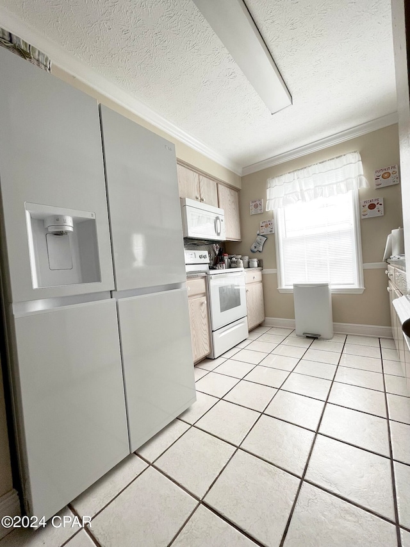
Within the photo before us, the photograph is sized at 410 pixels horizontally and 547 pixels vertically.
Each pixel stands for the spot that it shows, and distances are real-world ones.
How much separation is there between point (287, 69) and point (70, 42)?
1.60m

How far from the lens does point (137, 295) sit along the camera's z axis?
1.27 m

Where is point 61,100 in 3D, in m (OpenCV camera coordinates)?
(-0.62, -0.74, 0.97)

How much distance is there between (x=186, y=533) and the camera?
33.0 inches

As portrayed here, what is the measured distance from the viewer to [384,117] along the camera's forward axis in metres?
2.54

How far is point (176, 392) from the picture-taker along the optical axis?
1.43 meters

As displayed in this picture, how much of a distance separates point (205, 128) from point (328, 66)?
1226 millimetres

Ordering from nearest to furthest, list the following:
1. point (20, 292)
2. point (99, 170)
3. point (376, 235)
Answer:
point (20, 292)
point (99, 170)
point (376, 235)

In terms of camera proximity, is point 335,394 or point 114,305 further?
point 335,394

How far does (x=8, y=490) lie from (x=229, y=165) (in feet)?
12.1

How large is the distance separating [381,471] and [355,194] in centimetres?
274

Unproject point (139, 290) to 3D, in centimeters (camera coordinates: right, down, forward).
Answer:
(-37, 9, 129)

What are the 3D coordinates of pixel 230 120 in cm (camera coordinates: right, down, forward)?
(27, -164, 244)

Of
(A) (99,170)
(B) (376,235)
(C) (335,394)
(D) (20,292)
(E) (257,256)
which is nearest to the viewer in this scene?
(D) (20,292)

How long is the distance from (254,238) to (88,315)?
2.95 metres

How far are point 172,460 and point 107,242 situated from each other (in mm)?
1161

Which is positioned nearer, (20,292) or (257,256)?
(20,292)

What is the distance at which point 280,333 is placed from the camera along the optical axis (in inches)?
122

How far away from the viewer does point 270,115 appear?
2.39 m

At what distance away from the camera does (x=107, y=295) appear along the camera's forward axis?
3.70ft

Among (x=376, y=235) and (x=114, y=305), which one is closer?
(x=114, y=305)

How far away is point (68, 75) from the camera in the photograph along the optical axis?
1630mm

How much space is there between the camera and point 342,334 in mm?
2898
